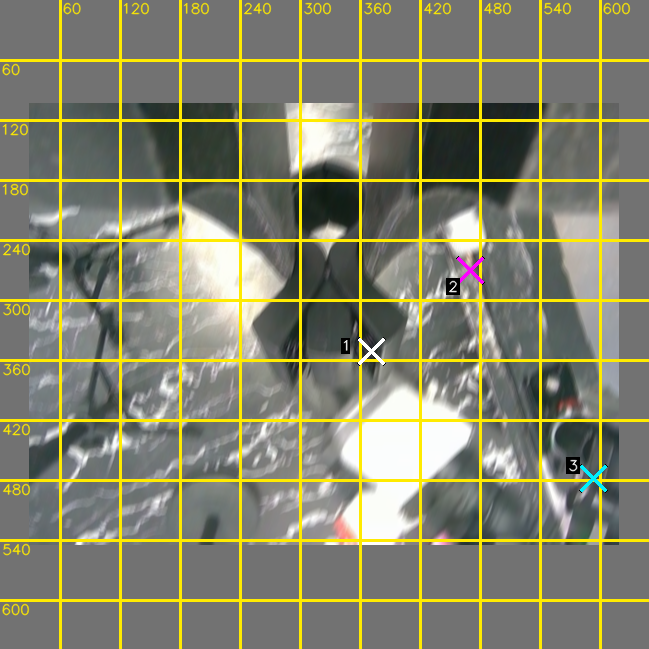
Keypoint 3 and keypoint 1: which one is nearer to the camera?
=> keypoint 1
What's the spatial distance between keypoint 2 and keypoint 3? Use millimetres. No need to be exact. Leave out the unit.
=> 284
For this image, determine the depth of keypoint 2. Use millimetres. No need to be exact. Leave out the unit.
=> 479
